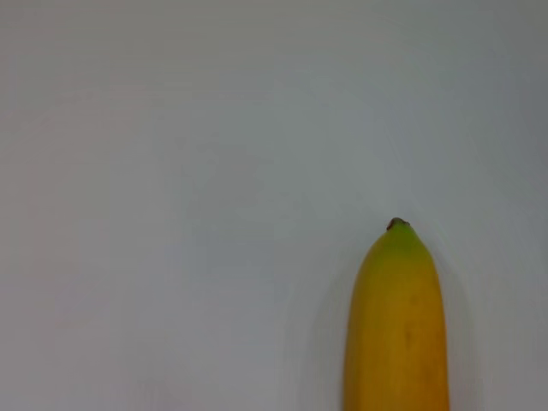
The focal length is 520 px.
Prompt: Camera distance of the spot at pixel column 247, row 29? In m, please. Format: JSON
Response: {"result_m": 0.330}

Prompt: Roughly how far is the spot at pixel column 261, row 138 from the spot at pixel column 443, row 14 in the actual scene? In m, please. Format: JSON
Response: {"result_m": 0.147}

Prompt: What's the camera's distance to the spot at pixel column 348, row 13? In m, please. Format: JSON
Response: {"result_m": 0.331}

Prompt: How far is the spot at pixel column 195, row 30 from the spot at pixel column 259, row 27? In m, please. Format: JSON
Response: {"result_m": 0.041}

